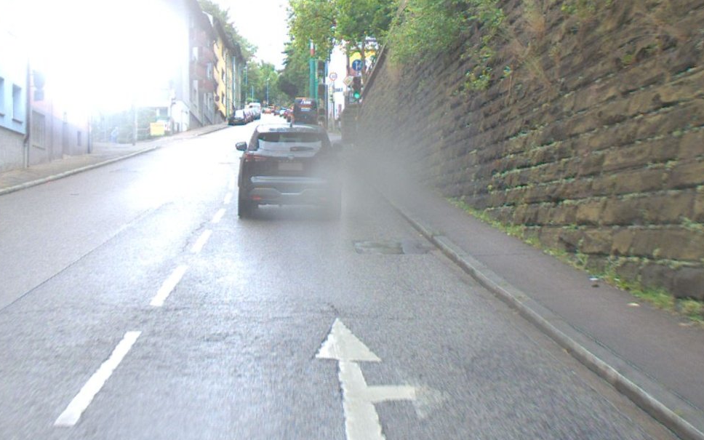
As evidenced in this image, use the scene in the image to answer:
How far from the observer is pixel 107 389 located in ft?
23.6

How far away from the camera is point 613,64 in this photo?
13.3 metres

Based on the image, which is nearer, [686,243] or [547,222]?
[686,243]

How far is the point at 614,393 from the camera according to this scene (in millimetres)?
7381

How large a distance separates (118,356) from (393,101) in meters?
32.6

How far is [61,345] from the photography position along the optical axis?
868 cm

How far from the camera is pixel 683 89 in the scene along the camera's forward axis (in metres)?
10.8

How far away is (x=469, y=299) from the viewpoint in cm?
1147

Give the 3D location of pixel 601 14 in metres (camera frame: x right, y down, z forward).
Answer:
(3.00, -2.35, 14.10)

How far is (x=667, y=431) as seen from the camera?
648cm

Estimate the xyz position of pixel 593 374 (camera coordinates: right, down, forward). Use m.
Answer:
(1.63, 0.98, 8.05)

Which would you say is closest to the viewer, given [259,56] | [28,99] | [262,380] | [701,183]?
[262,380]

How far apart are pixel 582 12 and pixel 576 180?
79.6 inches

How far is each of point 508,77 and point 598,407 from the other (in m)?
13.3

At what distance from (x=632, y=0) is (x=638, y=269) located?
3391mm

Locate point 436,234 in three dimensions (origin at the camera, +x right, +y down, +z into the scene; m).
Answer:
(1.24, 0.20, 17.26)

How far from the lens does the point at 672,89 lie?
1107 centimetres

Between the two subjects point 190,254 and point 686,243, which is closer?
point 686,243

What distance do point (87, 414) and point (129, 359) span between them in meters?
1.45

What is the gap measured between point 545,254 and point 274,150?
689 cm

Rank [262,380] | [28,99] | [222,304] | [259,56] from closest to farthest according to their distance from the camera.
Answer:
[262,380] < [222,304] < [259,56] < [28,99]

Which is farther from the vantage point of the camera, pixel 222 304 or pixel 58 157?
pixel 58 157

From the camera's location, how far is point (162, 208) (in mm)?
22189
